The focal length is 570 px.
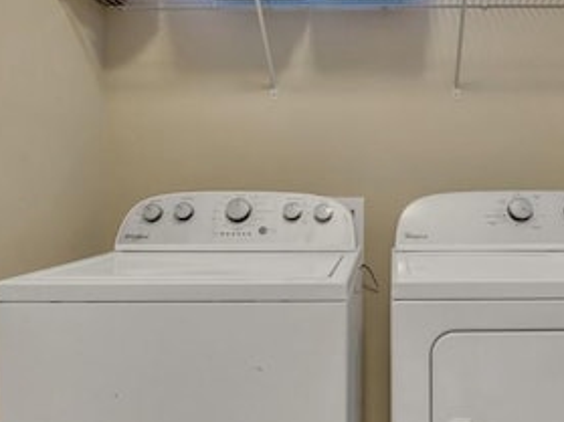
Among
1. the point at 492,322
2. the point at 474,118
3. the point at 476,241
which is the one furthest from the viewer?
the point at 474,118

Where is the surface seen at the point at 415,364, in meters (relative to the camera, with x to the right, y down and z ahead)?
(0.25, 0.29, 1.04)

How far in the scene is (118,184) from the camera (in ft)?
7.17

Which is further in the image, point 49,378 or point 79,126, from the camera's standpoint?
point 79,126

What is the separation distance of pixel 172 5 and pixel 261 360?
1.46m

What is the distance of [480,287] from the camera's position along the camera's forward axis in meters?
1.02

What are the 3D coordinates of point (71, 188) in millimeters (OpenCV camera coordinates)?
(-626, -71, 1967)

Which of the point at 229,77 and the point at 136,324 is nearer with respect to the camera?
the point at 136,324

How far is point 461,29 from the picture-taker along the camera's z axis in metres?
1.77

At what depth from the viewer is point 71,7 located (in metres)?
1.94

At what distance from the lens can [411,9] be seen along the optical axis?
1.93 meters

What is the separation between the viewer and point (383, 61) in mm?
1961

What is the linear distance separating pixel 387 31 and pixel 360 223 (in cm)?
68

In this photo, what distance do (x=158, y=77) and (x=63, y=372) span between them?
1.25 m

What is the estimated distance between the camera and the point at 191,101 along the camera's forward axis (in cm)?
212

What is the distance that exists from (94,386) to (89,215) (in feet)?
3.42

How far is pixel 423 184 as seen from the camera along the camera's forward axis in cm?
194

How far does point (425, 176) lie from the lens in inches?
76.4

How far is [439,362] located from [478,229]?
70 centimetres

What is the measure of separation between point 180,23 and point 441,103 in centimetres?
95

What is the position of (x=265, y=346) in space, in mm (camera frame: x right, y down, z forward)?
(-20, 247, 1075)

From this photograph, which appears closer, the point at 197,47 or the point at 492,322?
the point at 492,322

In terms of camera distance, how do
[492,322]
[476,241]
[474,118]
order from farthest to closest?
[474,118] > [476,241] > [492,322]
